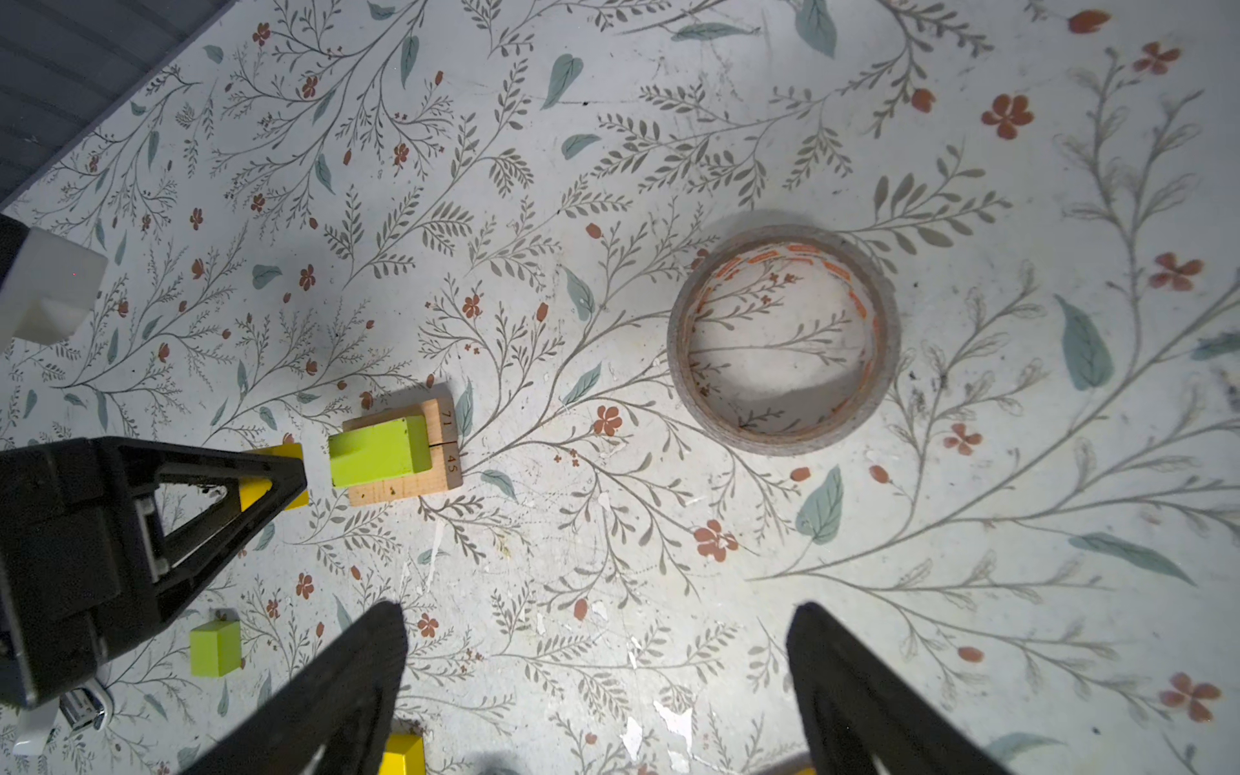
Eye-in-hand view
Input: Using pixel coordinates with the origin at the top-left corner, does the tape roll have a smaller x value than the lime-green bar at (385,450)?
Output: no
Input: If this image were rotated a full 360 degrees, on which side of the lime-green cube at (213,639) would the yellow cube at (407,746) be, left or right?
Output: right
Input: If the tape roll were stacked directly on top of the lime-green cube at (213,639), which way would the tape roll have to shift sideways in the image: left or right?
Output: left
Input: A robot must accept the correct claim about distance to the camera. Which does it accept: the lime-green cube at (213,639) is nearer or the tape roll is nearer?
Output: the tape roll is nearer
